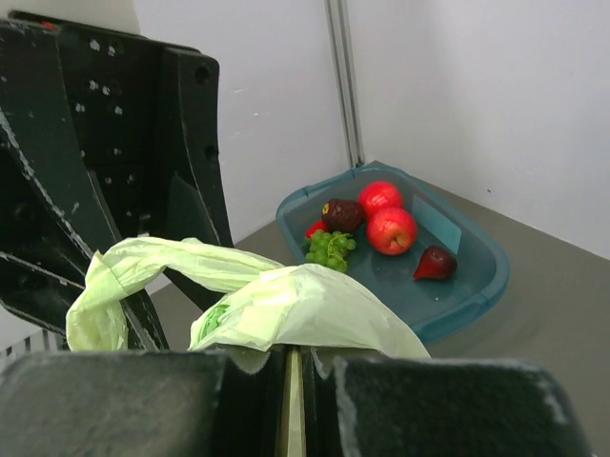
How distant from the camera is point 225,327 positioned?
9.0cm

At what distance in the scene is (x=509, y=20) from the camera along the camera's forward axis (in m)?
0.495

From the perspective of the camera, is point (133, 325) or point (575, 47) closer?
point (133, 325)

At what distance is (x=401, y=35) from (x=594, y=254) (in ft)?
1.548

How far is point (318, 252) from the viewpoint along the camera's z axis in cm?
62.9

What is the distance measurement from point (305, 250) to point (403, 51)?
396mm

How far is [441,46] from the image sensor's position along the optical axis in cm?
59.4

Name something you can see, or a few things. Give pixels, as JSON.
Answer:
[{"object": "teal tray", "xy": [477, 286]}]

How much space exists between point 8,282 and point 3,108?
6.8cm

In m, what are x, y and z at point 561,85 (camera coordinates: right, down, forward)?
(0.336, -0.192, 0.483)

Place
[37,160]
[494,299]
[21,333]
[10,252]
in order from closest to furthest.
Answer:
[37,160], [10,252], [494,299], [21,333]

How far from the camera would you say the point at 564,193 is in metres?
0.554

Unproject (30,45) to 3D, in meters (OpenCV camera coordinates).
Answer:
(-0.079, -0.054, 0.106)

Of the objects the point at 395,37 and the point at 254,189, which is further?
the point at 254,189

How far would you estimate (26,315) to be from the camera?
13.6 centimetres

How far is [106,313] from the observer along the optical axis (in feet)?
0.372

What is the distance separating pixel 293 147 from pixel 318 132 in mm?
71

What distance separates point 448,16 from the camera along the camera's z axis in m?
0.561
